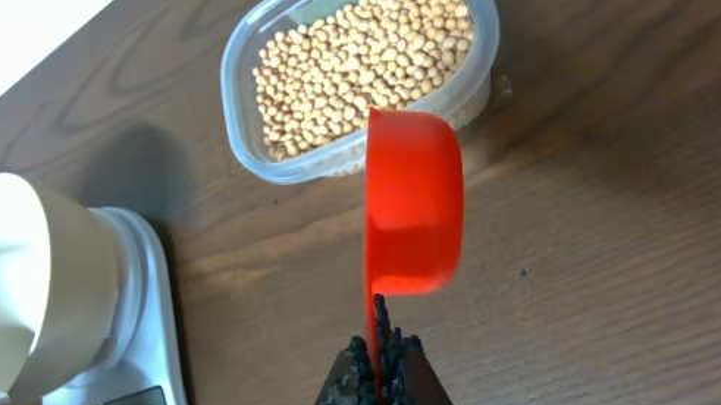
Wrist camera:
the spot at x=15, y=389 depth estimate	288 mm
range to the spot at x=220, y=264	362 mm
the spot at x=319, y=311 / the spot at x=527, y=317 distance	132 mm
depth at the spot at x=96, y=250	333 mm
larger camera distance the spot at x=319, y=311 or the spot at x=278, y=169	the spot at x=319, y=311
the spot at x=96, y=247 camera distance	334 mm
camera depth of the spot at x=527, y=317	252 mm
